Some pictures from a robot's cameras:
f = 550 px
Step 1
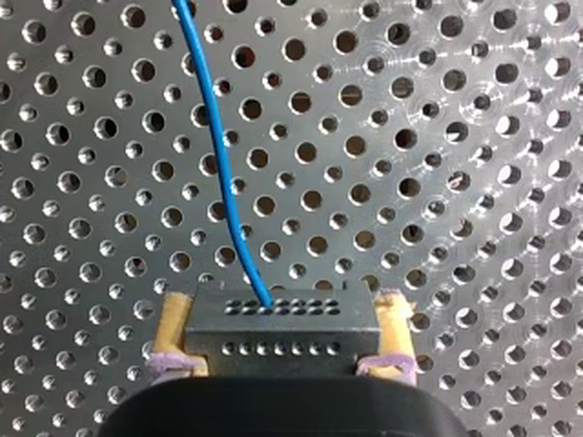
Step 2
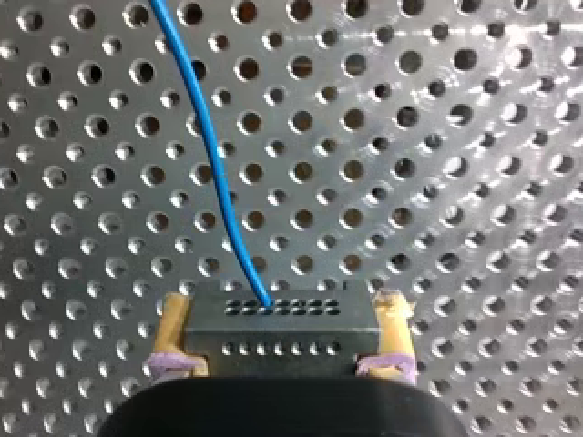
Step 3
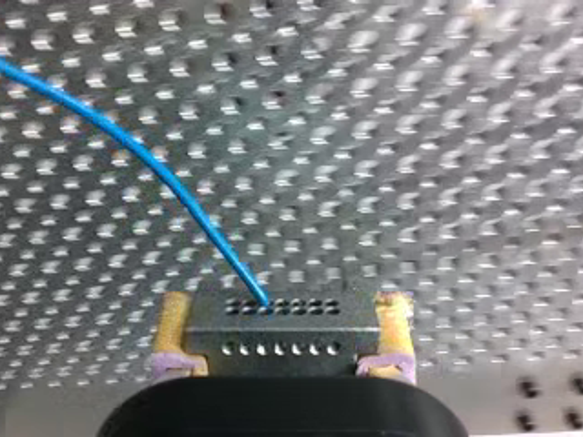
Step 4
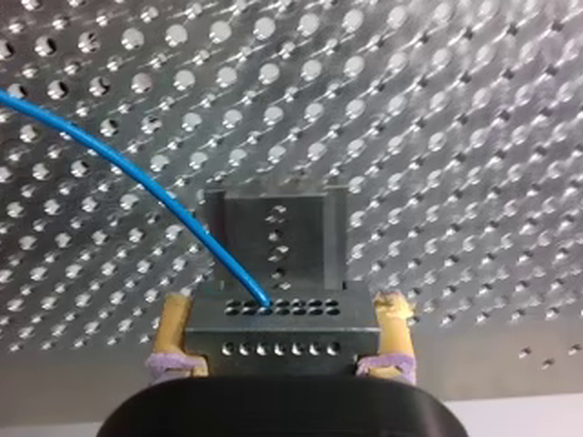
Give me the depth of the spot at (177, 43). Approximately 28.9 cm
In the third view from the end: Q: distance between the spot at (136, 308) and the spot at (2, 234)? Approximately 6.3 cm
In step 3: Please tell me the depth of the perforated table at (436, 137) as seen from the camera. Approximately 24.5 cm
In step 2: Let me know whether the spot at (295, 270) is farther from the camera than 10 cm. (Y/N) Y
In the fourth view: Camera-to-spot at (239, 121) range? Approximately 30.9 cm
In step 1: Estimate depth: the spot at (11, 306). Approximately 23.8 cm
